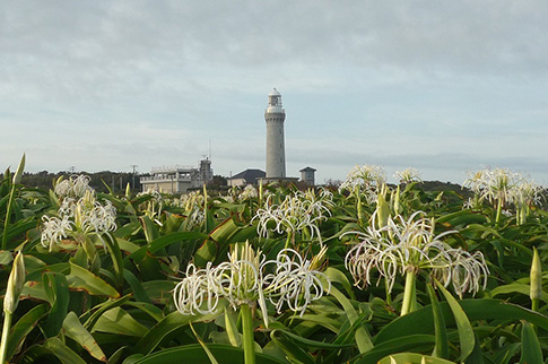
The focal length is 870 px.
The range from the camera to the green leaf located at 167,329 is 147 cm.
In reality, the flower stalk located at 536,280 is 2 cm wide.
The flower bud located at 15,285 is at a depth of 132 cm.
